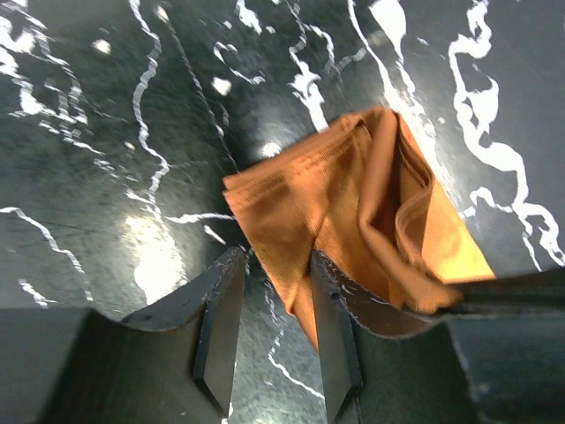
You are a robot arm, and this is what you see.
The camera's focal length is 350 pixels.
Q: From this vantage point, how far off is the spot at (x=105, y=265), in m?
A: 0.152 meters
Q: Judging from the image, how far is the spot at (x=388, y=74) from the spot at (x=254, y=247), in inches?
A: 3.9 inches
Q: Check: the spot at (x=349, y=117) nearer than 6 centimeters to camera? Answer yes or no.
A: no
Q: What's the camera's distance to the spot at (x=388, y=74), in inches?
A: 6.1 inches
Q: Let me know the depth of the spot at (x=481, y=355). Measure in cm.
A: 3.2 centimeters
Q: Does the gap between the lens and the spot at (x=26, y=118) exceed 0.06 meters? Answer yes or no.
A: yes
